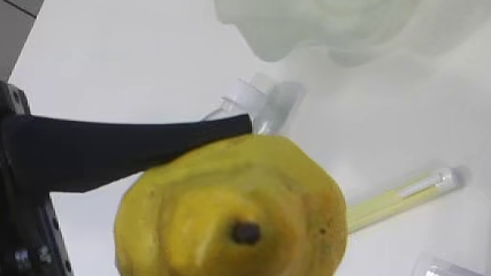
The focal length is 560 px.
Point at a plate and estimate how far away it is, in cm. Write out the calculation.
Position in the image: (346, 7)
Edges: (216, 15), (488, 15)
Span in pixels = 488 − 216 = 272 px
Actual span ≈ 20.5 cm
Distance from the camera = focal length × actual span / span in pixels = 560 × 20.5 / 272 = 42.2 cm
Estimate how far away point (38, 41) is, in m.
0.725
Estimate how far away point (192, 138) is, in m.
0.156
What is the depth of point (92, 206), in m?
0.588
